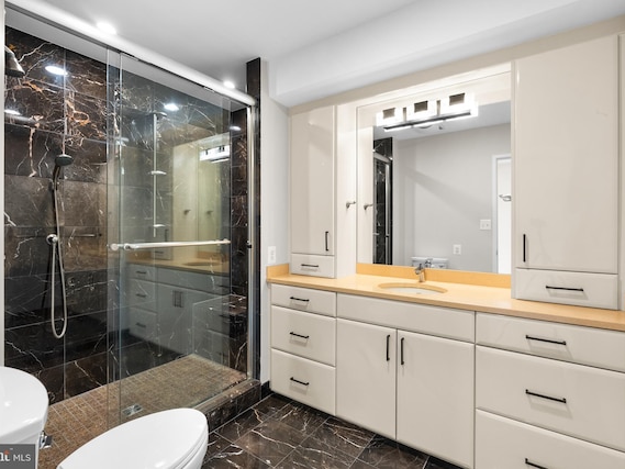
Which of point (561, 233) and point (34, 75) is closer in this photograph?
point (561, 233)

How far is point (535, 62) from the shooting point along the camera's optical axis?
1.68m

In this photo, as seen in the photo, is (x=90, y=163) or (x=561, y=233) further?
(x=90, y=163)

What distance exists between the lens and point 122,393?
1770 mm

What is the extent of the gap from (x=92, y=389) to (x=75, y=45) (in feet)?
7.98

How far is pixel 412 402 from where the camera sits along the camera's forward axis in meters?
1.81

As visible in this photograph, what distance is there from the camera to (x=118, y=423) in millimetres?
1734

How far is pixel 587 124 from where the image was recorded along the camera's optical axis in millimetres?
1557

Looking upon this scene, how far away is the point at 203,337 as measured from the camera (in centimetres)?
222

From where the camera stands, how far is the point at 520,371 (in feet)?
4.98

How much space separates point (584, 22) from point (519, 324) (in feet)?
4.74

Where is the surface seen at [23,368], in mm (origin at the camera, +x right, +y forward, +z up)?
(-1836, 2074, -851)

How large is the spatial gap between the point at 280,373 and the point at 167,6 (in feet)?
8.01

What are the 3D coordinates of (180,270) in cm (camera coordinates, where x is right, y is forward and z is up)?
(-84, 210, -23)

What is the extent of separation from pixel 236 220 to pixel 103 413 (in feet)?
5.07

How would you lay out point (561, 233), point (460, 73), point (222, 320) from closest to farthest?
point (561, 233) → point (460, 73) → point (222, 320)

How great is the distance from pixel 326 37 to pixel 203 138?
1053 millimetres

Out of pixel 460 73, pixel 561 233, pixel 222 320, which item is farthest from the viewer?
pixel 222 320

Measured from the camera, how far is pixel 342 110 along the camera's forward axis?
2.44 metres

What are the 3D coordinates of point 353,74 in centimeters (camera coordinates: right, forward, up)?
(26, 209, 102)

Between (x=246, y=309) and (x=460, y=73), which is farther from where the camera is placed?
(x=246, y=309)

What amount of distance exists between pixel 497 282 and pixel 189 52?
2636 mm

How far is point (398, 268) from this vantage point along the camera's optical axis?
2.52 m
